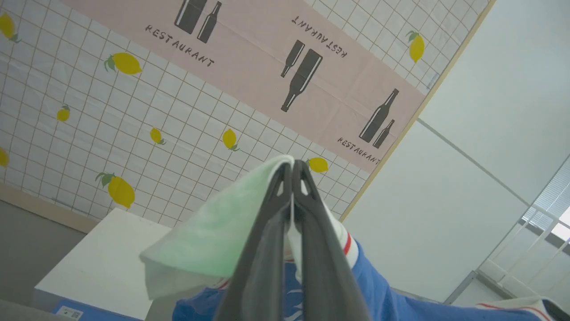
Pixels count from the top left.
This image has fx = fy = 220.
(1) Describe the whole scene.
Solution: The view is tilted, with dark gripper fingers in the lower middle holding a pale green cloth near some blue fabric with red and white parts. Behind them is a white gridded covering with yellow lemons and a pink band showing dark bottles and the word RESTAURANT. Plain white panels fill much of the right side, and a white box-like object with blue on it sits at the lower left.
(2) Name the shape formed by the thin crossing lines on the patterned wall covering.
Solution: Squares in a grid
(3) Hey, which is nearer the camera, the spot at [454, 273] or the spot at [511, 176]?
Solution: the spot at [511, 176]
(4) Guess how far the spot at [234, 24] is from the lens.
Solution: roughly 21.4 in
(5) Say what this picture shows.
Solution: A dark gripper holds a pale green cloth above blue fabric, in front of a wall covering printed with lemons, bottles and the word RESTAURANT.
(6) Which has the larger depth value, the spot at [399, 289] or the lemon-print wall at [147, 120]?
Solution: the spot at [399, 289]
